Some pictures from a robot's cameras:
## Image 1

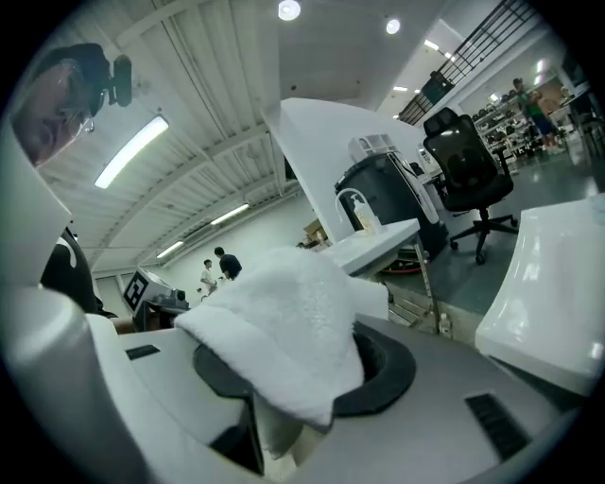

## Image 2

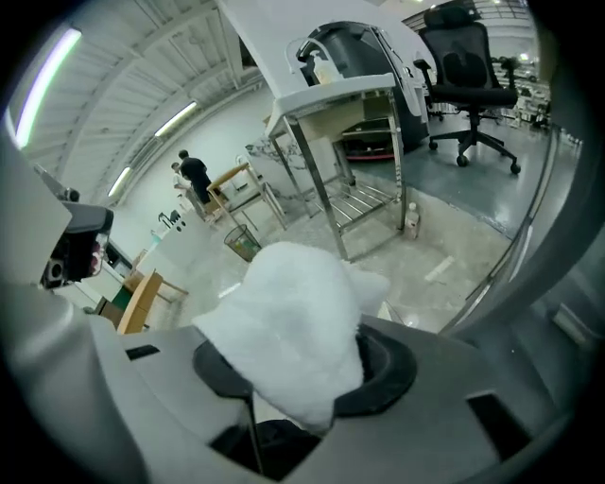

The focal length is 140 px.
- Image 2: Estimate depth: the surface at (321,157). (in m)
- about 1.21 metres
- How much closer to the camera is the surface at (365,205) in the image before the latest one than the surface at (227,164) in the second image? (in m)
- 2.92 metres
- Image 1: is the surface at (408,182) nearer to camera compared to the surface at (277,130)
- yes
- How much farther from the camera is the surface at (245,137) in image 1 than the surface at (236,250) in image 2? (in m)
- 0.68 metres
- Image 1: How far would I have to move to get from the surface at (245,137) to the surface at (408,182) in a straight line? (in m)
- about 2.27 metres
